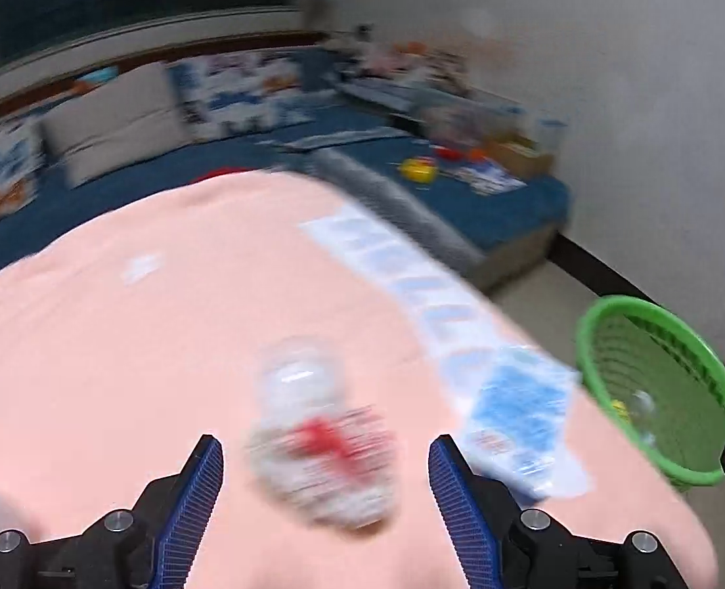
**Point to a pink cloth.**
<127, 353>

